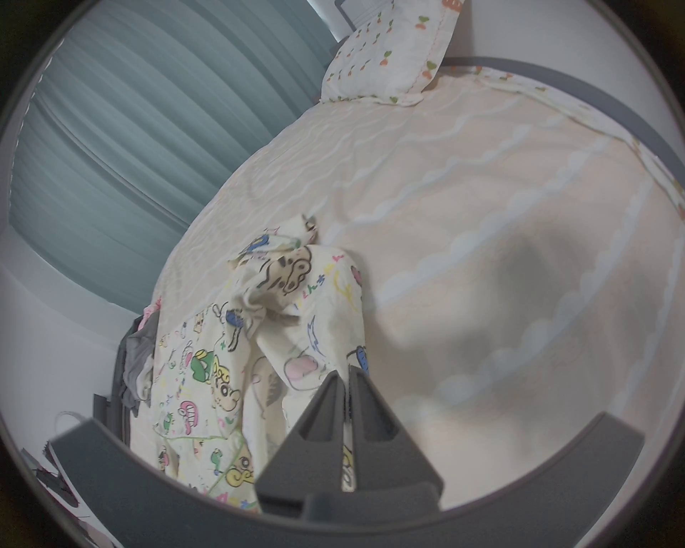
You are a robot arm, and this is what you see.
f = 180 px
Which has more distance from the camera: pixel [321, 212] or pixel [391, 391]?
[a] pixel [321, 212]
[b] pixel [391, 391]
[a]

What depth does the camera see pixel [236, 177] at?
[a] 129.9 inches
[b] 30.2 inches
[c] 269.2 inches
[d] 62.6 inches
[b]

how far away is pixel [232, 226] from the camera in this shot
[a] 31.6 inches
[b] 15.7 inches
[b]

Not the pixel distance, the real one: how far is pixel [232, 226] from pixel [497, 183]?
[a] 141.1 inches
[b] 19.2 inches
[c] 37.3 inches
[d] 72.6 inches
[b]

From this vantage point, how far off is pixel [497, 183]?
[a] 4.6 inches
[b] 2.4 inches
[a]

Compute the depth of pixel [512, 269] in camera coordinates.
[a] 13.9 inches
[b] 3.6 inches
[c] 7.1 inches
[b]

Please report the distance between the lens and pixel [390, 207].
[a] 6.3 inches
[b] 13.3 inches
[a]

